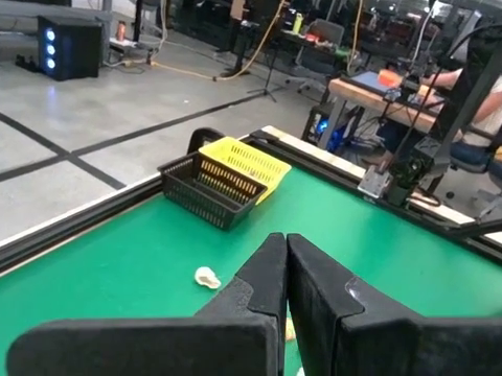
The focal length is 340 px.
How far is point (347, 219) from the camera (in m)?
0.66
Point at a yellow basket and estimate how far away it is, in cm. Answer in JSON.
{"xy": [228, 150], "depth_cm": 68.9}
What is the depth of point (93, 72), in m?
2.92
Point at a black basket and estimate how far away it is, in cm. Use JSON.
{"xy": [196, 177], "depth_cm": 62.2}
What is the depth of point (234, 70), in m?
4.32
